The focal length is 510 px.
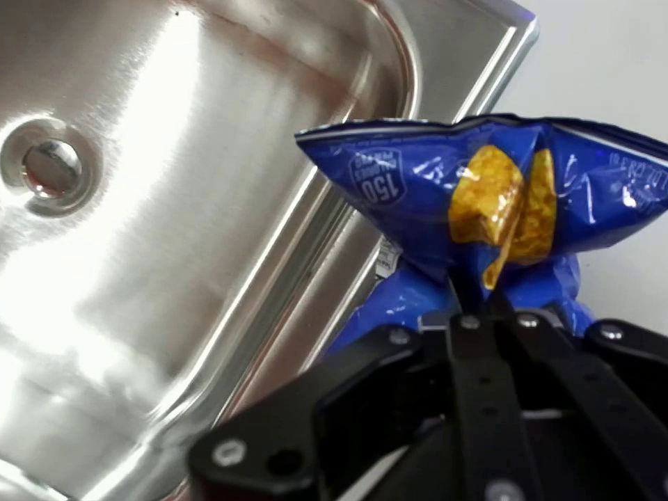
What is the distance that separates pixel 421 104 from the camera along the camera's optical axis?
0.246m

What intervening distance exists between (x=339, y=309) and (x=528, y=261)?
0.124 metres

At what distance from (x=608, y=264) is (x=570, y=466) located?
7.81 inches

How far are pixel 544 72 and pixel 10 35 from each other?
34.4cm

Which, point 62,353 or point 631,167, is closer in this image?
point 631,167

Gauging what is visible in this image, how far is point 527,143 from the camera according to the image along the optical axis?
0.137 metres

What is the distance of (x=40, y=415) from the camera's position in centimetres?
35.1

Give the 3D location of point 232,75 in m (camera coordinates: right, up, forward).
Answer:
(-0.067, 0.117, 0.349)

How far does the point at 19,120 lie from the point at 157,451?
241 mm

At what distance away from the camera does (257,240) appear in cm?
35.3

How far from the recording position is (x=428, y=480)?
0.081m

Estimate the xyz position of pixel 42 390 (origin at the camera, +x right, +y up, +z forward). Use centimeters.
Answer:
(-19.8, -9.6, 36.7)

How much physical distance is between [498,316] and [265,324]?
0.225 m

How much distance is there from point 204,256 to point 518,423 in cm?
30.2

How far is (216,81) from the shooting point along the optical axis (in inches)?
13.78

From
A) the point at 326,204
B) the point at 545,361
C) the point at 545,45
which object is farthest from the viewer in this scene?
the point at 326,204

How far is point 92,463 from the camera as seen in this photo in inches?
13.11

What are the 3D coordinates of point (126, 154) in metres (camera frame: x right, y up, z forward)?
(-0.140, 0.066, 0.361)

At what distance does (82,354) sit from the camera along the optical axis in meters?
0.374

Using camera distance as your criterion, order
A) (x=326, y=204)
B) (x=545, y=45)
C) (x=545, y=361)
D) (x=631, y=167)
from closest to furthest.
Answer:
(x=545, y=361)
(x=631, y=167)
(x=545, y=45)
(x=326, y=204)

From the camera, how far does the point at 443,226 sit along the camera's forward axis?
143 mm

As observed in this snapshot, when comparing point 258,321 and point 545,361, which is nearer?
point 545,361

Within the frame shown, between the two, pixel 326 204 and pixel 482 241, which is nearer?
pixel 482 241
